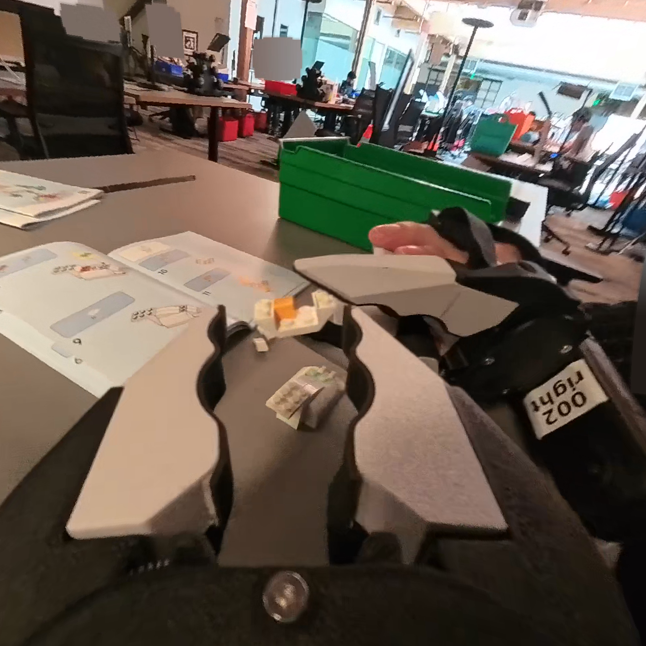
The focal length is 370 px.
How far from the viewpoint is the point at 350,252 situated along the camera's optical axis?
503 mm

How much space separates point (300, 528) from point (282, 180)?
464 millimetres

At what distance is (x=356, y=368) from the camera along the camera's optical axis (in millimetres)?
106

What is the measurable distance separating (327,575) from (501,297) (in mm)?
149

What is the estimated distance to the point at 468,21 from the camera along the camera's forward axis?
5059 millimetres

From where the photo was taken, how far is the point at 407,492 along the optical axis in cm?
6.8

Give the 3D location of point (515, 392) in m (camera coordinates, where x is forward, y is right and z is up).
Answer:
(0.221, 0.110, -0.041)

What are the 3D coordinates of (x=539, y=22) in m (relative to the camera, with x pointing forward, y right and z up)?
(5.446, 2.836, 3.971)

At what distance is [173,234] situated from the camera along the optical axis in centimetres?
42.6

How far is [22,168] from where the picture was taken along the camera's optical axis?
0.51m

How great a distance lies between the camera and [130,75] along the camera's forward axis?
4.57 metres

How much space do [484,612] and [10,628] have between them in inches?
2.52

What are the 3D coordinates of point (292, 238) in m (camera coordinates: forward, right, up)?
(0.501, -0.044, 0.112)

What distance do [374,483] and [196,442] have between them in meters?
0.04

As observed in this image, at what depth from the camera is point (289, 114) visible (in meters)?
4.70

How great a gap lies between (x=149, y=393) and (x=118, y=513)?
0.03 m

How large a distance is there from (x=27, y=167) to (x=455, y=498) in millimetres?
688

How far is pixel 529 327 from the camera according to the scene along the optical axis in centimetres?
18.4
